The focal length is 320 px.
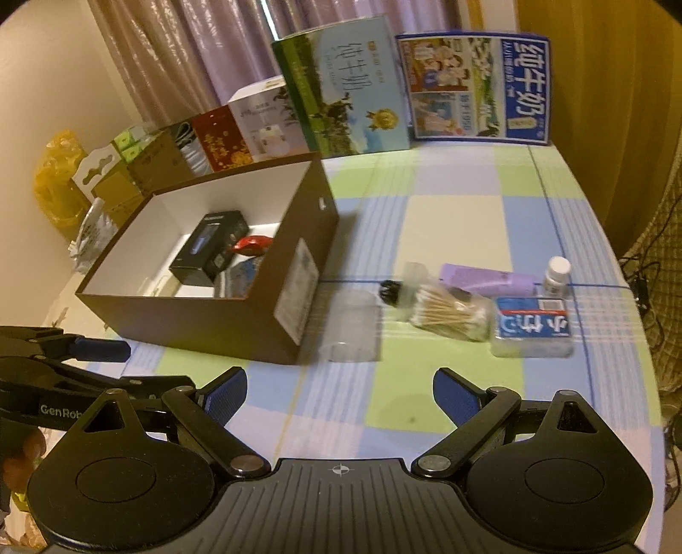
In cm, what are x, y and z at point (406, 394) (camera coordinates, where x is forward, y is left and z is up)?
(28.4, -6.0, -9.4)

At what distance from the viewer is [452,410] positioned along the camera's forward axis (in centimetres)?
10.9

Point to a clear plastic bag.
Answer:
(356, 326)

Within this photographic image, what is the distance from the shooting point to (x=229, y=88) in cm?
131.8

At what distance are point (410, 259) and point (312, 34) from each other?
41.3cm

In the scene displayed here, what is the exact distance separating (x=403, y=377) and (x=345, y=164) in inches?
17.38

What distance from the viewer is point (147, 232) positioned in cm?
48.8

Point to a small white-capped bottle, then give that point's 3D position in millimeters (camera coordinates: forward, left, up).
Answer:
(556, 275), at (274, -221, 19)

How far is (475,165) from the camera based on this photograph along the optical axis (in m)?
0.485

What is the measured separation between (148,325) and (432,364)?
33.9cm

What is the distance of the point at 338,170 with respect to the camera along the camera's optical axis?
22.61 inches

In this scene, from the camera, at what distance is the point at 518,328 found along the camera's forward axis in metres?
0.263

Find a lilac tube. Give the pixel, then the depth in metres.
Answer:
[488,279], 0.318 metres

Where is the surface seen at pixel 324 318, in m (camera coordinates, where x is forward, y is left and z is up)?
(0.367, 0.020, -0.028)

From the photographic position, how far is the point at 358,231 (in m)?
0.447

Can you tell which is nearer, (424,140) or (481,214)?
(481,214)

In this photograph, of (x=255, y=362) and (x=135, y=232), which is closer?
(x=255, y=362)

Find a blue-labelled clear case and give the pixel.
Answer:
(533, 330)

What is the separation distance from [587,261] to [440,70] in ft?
1.323

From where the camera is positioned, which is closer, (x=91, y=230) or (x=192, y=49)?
(x=91, y=230)

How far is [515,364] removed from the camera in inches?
10.69
